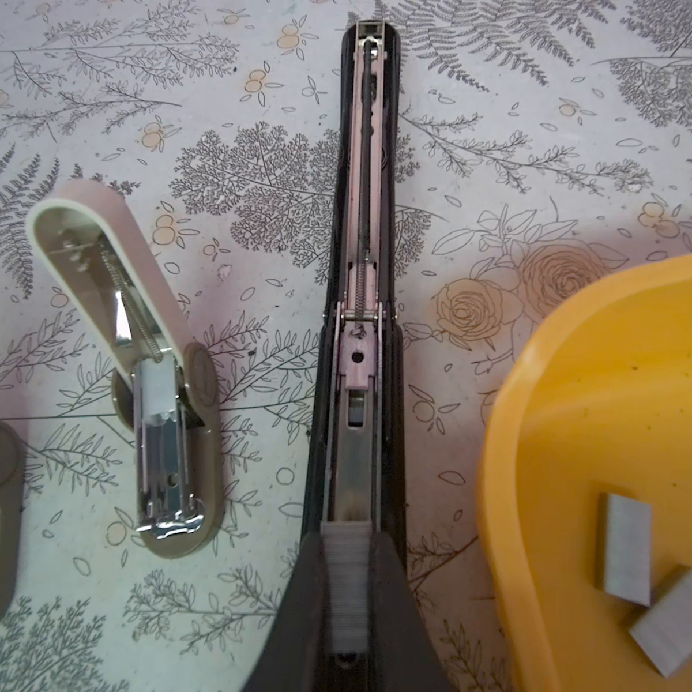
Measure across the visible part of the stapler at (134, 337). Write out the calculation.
Real size ≈ 10.8 cm
Opposite edges: (76, 179), (209, 538)
Size in the image = sqrt((209 - 76)^2 + (538 - 179)^2) = 383 px
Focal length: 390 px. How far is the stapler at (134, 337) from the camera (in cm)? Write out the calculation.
Depth = focal length * real size / size in the image = 390 * 10.8 / 383 = 11.0 cm
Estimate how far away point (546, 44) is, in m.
0.207
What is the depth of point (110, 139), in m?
0.207
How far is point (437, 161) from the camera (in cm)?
18.5
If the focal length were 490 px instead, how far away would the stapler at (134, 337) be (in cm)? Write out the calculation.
Depth = focal length * real size / size in the image = 490 * 10.8 / 383 = 13.8 cm
